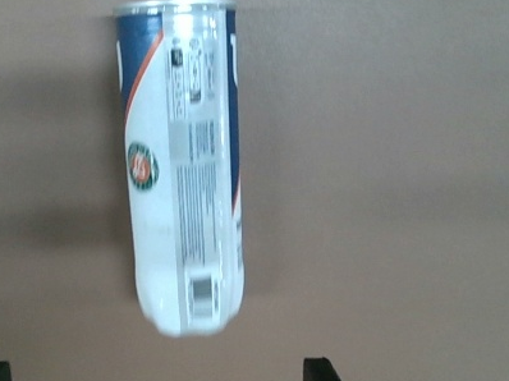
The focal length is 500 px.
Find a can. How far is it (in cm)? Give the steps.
Position in the image: (182, 160)
Opposite edges: (126, 170), (239, 163)
Size in the image = sqrt((239 - 126)^2 + (170 - 163)^2) = 113 px
Actual size ≈ 7.1 cm
Distance = focal length * actual size / size in the image = 500 * 7.1 / 113 = 31.4 cm
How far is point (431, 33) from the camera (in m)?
0.340
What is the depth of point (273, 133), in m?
0.356
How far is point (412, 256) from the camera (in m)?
0.386
